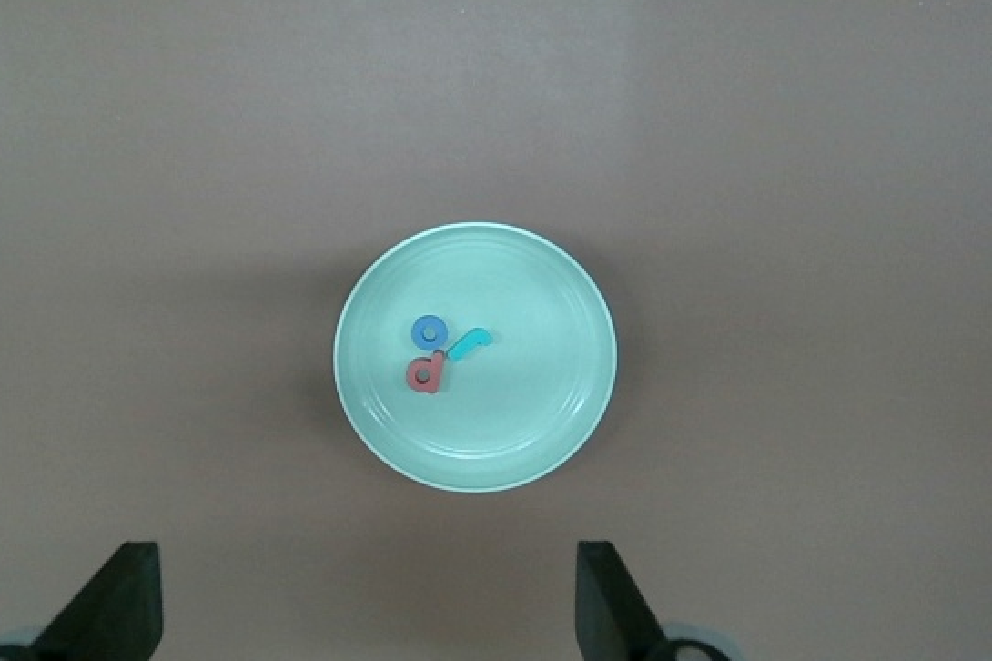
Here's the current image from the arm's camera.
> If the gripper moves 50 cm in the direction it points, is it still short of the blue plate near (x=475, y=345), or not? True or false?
False.
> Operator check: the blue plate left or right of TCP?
Right.
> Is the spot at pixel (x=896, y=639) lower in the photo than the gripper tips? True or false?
True.
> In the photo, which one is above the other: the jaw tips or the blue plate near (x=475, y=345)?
The blue plate near (x=475, y=345).
